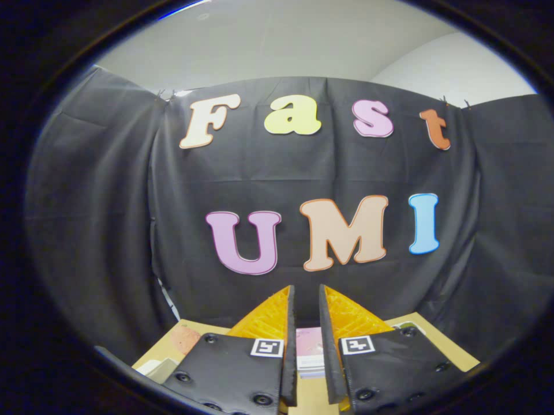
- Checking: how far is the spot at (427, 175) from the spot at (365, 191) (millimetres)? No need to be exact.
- Approx. 383 mm.
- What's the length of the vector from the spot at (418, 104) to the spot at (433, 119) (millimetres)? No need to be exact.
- Approx. 140 mm.
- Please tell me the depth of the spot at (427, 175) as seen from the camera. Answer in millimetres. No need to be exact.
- Approx. 700 mm.
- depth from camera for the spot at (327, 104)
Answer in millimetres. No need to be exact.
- Approx. 755 mm.
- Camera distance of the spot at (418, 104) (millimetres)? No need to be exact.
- Approx. 707 mm.
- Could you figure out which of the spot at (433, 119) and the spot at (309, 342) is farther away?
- The spot at (433, 119).
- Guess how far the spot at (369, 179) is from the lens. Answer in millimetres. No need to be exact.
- Approx. 728 mm.
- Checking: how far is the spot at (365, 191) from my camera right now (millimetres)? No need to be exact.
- Approx. 726 mm.
